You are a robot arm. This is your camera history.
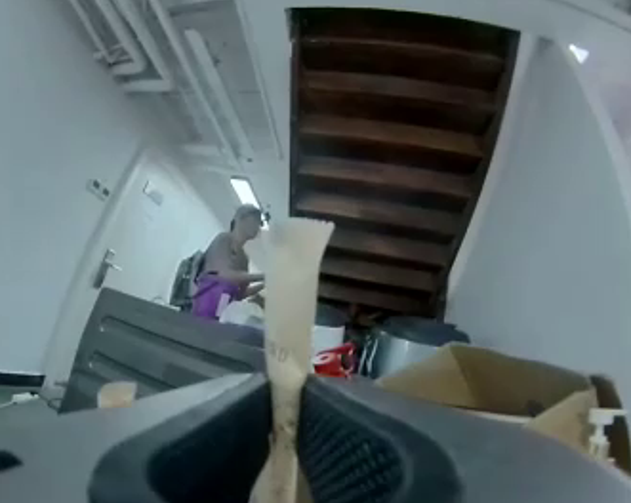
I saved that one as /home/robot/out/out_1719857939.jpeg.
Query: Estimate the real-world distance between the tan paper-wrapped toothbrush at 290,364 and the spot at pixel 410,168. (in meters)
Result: 1.91
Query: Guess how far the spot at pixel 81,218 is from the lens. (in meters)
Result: 1.61
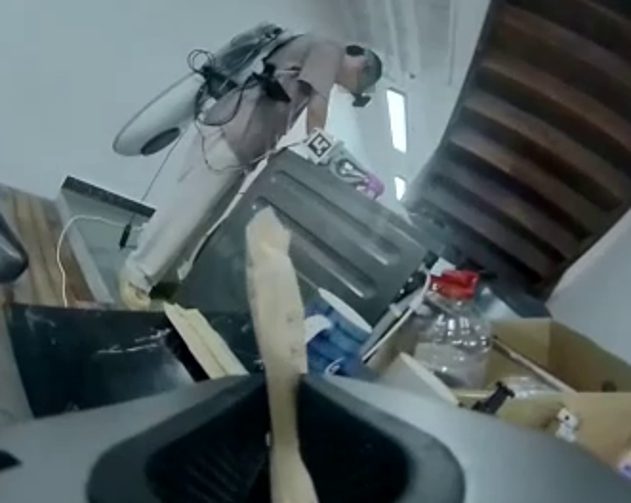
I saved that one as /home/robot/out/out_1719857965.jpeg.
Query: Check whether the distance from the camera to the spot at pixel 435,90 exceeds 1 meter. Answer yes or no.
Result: yes
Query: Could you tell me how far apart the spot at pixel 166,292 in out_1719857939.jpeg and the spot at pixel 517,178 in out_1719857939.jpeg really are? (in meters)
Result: 3.09
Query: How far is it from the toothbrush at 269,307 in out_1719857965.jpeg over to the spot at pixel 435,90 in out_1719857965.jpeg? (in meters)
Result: 2.93
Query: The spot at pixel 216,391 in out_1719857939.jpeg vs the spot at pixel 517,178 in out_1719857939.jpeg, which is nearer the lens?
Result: spot at pixel 216,391 in out_1719857939.jpeg
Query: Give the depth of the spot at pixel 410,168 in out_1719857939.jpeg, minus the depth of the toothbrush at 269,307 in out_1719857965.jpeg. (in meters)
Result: 1.70
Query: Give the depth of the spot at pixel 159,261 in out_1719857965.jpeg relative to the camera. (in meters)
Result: 1.06
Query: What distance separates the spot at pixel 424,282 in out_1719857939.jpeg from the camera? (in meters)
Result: 2.23
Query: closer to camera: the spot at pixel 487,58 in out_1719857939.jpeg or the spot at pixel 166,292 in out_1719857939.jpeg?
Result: spot at pixel 487,58 in out_1719857939.jpeg
